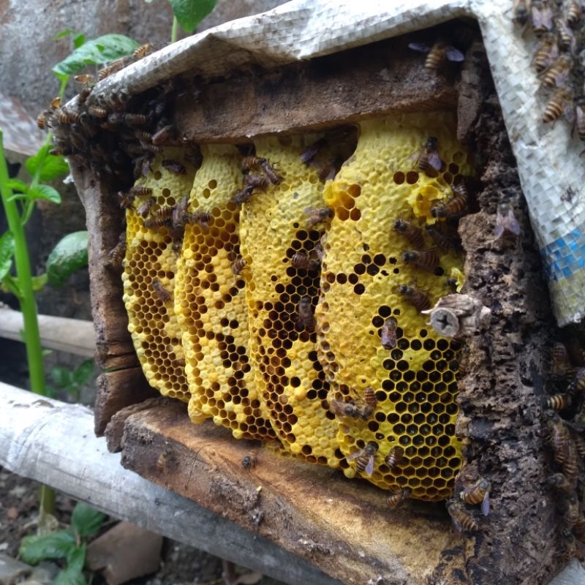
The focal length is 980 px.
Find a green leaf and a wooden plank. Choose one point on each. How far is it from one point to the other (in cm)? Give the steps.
Green leaf: at (96, 53), depth ≈ 54.5 cm
Wooden plank: at (313, 95), depth ≈ 35.0 cm
Difference across the image ≈ 13.2 cm
Depth difference = 54.5 - 35.0 = 19.5 cm
Total distance = sqrt(difference across the image^2 + depth difference^2) = sqrt(13.2^2 + 19.5^2) = 23.5 cm
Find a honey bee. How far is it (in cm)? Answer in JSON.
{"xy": [437, 53], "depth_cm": 31.3}
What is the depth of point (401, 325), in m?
0.340
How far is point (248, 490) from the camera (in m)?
0.382
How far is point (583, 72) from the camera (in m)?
0.306
